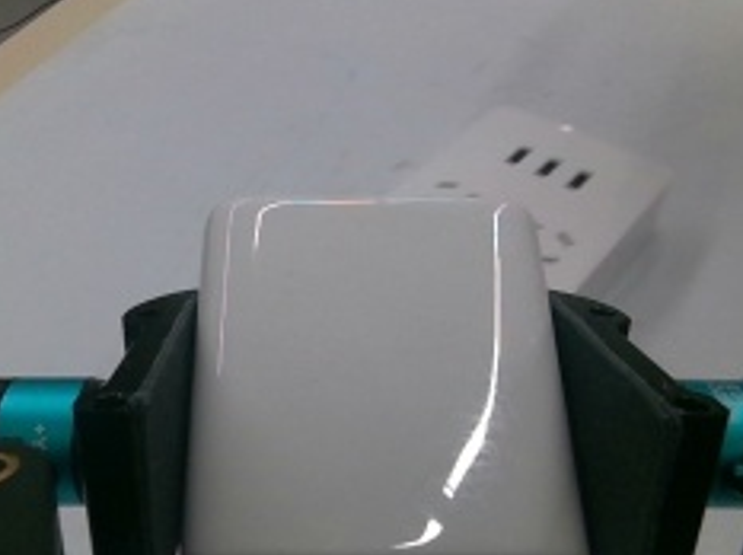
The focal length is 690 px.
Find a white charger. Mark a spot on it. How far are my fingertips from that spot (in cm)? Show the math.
Where the fingertips would meet: pixel (365, 384), depth: about 11.4 cm
White charger: pixel (384, 454), depth: about 9.0 cm
Forward = object depth - fingertip depth = 9.0 - 11.4 = -2.4 cm
Right of the fingertips: about 0.0 cm
Down from the fingertips: about 0.8 cm
Total distance = sqrt(forward^2 + right^2 + down^2) = sqrt((-2.4)^2 + 0.0^2 + 0.8^2) = 2.5 cm
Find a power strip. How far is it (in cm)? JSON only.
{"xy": [524, 161], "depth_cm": 29.2}
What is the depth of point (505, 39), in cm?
41.1
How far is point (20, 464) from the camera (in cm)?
7.2
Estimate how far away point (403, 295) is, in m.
0.100
